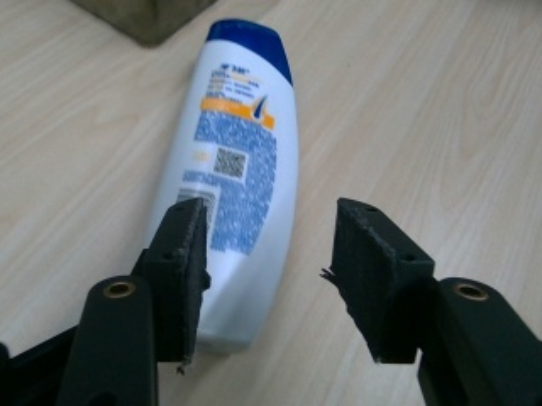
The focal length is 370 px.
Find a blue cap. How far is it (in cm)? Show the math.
Pixel: (239, 31)
Edges: (215, 22), (287, 60)
Span in the image = √((287 − 215)² + (60 − 22)²) = 81 px
Physical span ≈ 4.5 cm
Distance from the camera = focal length × physical span ÷ span in the image = 370 × 4.5 ÷ 81 = 20.6 cm
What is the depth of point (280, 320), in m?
0.162
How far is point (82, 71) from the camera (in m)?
0.215
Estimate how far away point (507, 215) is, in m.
0.203
